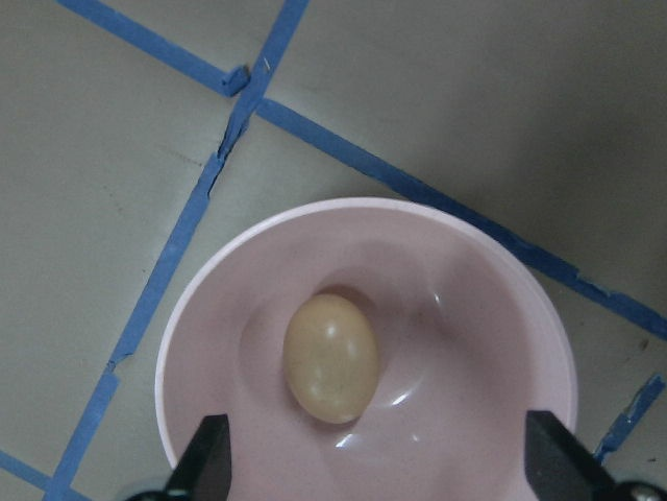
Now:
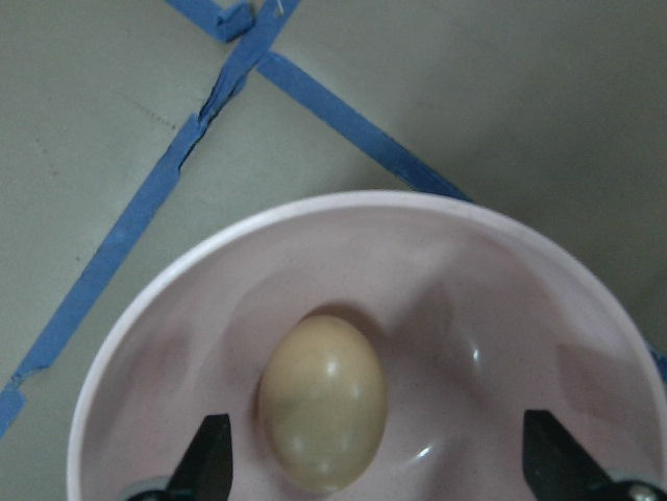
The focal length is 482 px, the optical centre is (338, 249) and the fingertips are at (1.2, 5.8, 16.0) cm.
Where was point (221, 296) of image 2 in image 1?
[247, 284]
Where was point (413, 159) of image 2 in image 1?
[383, 163]
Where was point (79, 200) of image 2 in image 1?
[139, 228]
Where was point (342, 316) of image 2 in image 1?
[338, 292]
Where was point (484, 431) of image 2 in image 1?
[459, 366]
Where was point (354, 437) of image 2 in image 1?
[354, 379]
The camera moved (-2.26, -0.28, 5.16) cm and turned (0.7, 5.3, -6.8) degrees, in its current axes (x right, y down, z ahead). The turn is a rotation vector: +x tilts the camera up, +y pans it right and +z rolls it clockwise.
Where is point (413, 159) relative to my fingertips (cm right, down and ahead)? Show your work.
Match in image 1: (383, 163)
Lens distortion: small
With the camera's turn undone = (383, 163) rotated by (-0.7, -5.3, 6.8) degrees = (348, 173)
Disparity in x = 348 - 413 = -65 px
Pixels from centre = 348 - 338 = 10 px
Depth = (focal length · move right - pixels from centre · move ahead) / disparity = (482 · (-2.26) - 10 · 5.16) / (-65) = (-1089.32 - 51.6) / (-65) = -1140.92 / (-65) = 17.6 cm
Right of the camera = (x - centre x) · depth / focal length = (413 - 338) · 17.6 / 482 = 2.7 cm
Down from the camera = (y - centre y) · depth / focal length = (159 - 249) · 17.6 / 482 = -3.3 cm
Offset = (right, down, depth) - fingertips = (2.7, -3.3, 17.6) - (1.2, 5.8, 16.0) = (1.5, -9.1, 1.6) cm
Between the fingers? no
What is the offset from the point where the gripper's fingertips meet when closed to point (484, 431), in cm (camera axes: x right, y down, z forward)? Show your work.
Match in image 1: (459, 366)
Lens distortion: small
With the camera's turn undone = (459, 366) rotated by (-0.7, -5.3, 6.8) degrees = (398, 381)
Disparity in x = 398 - 484 = -86 px
Pixels from centre = 398 - 338 = 60 px
Depth = (focal length · move right - pixels from centre · move ahead) / disparity = (482 · (-2.26) - 60 · 5.16) / (-86) = (-1089.32 - 309.6) / (-86) = -1398.92 / (-86) = 16.3 cm
Right of the camera = (x - centre x) · depth / focal length = (484 - 338) · 16.3 / 482 = 4.9 cm
Down from the camera = (y - centre y) · depth / focal length = (431 - 249) · 16.3 / 482 = 6.2 cm
Offset = (right, down, depth) - fingertips = (4.9, 6.2, 16.3) - (1.2, 5.8, 16.0) = (3.7, 0.4, 0.3) cm
Between the fingers? maybe
